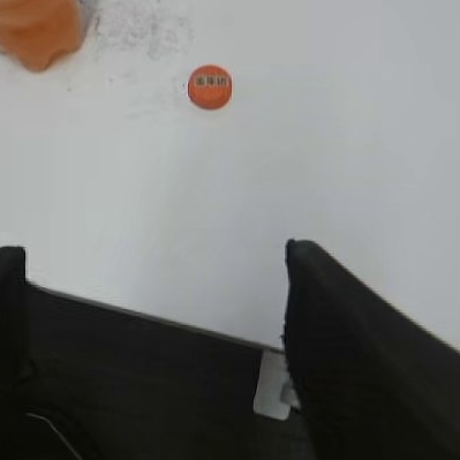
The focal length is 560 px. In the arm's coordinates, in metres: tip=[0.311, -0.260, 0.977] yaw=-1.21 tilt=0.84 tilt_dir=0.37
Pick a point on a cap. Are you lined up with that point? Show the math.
Cap: pixel (211, 88)
Going straight down, the gripper lands at: (152, 400)
Error right in the picture ~ 0.038 m
Error up in the picture ~ 0.168 m
Picture right, in the arm's axes = (cos(yaw), sin(yaw)) = (cos(-1.21), sin(-1.21)) = (0.353, -0.936)
Picture up, in the arm's axes = (-sin(yaw), cos(yaw)) = (0.936, 0.353)
Move = error right * picture right + error up * picture up = 0.038 * (0.353, -0.936) + 0.168 * (0.936, 0.353) = (0.171, 0.024) m
Target = tip + move = (0.311, -0.260) + (0.171, 0.024) = (0.482, -0.236) m
Length of the move = sqrt(0.171**2 + 0.024**2) = 0.173 m
Lined up (within 0.02 m)? 0.173 >= 0.02, so no
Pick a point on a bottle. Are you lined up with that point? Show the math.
Bottle: pixel (27, 4)
Going straight down, the gripper lands at: (152, 400)
Error right in the picture ~ -0.072 m
Error up in the picture ~ 0.192 m
Picture right, in the arm's axes = (cos(yaw), sin(yaw)) = (cos(-1.21), sin(-1.21)) = (0.353, -0.936)
Picture up, in the arm's axes = (-sin(yaw), cos(yaw)) = (0.936, 0.353)
Move = error right * picture right + error up * picture up = -0.072 * (0.353, -0.936) + 0.192 * (0.936, 0.353) = (0.154, 0.135) m
Target = tip + move = (0.311, -0.260) + (0.154, 0.135) = (0.465, -0.125) m
Length of the move = sqrt(0.154**2 + 0.135**2) = 0.205 m
Lined up (within 0.02 m)? 0.205 >= 0.02, so no
